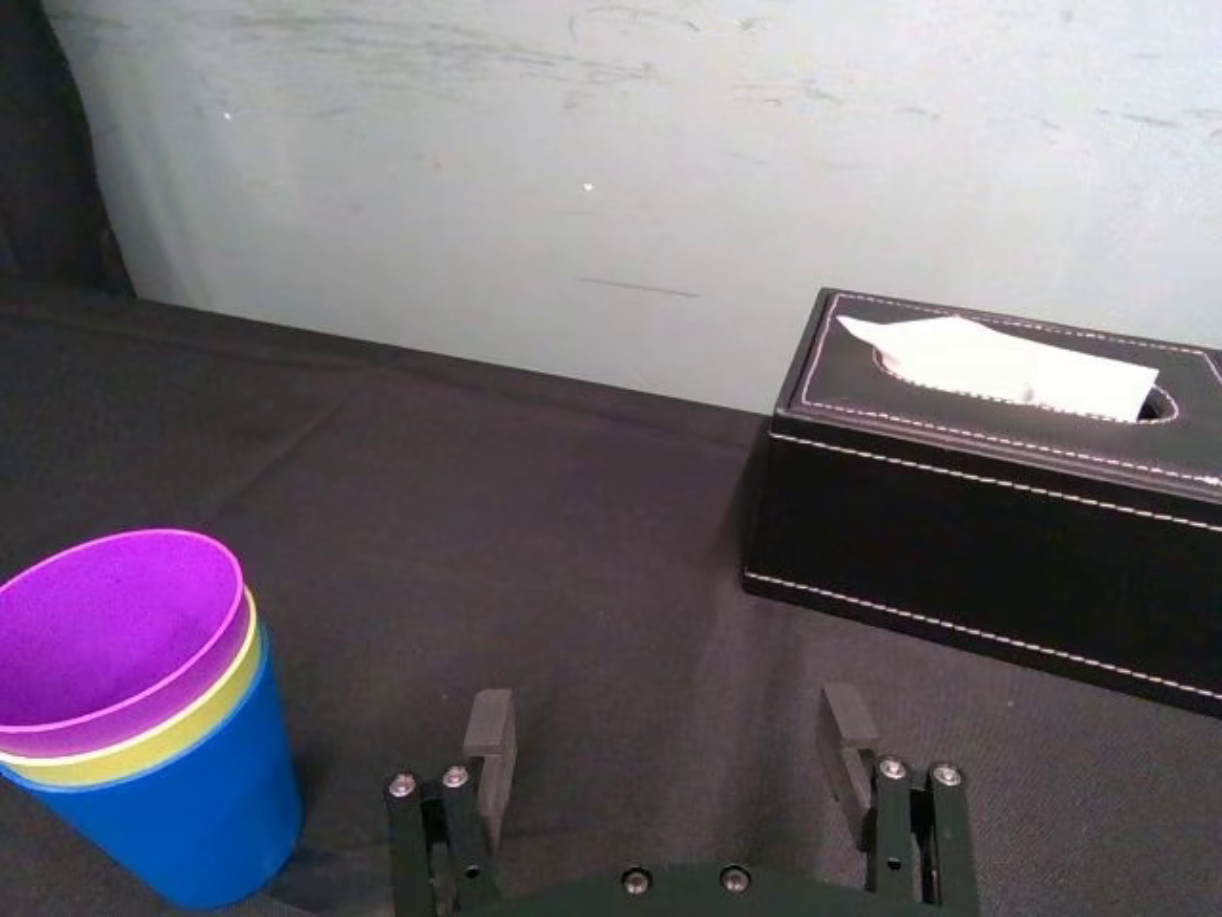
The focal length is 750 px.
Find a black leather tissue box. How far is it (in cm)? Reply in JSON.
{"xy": [1020, 533], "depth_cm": 27.1}
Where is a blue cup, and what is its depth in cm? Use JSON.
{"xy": [205, 826], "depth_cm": 19.4}
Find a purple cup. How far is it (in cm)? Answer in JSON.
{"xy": [125, 625], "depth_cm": 21.2}
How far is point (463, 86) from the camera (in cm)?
67.0
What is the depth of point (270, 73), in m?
0.726
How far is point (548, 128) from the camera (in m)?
0.664
